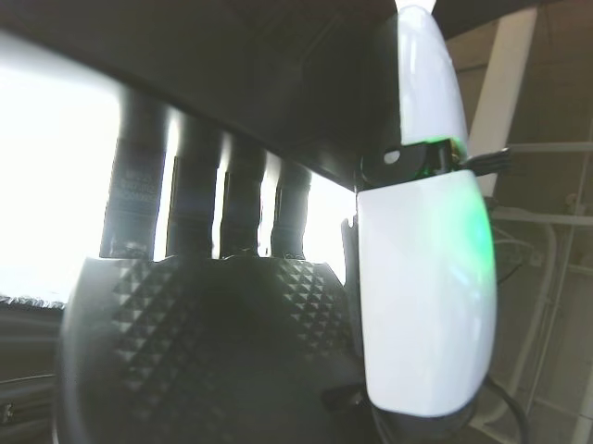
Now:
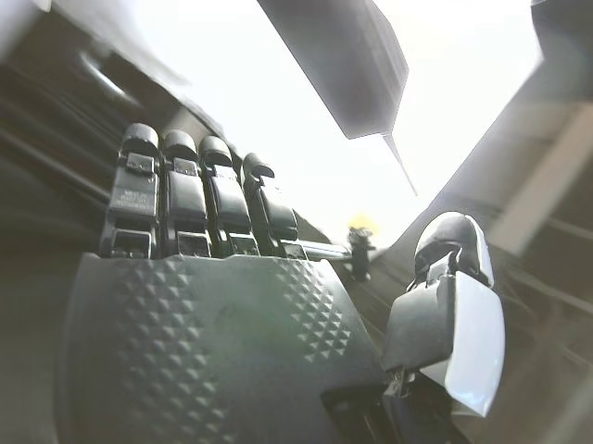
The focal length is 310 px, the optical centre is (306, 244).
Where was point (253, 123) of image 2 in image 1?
[25, 249]
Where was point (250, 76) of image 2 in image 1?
out of view
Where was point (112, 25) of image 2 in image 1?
out of view
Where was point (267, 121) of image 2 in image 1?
[49, 234]
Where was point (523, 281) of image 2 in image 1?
[509, 217]
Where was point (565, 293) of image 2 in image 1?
[556, 214]
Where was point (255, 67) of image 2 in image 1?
out of view
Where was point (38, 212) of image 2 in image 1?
out of view
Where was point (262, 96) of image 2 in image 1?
[11, 203]
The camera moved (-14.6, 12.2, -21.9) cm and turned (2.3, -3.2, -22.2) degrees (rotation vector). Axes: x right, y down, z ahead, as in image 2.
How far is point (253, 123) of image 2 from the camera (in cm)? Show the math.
Match in image 1: (25, 249)
Lens distortion: too large to triangulate
Depth by eye ≈ 51.8 cm
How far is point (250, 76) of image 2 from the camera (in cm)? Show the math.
Match in image 1: out of view, so can't triangulate
Depth by eye ≈ 47.8 cm
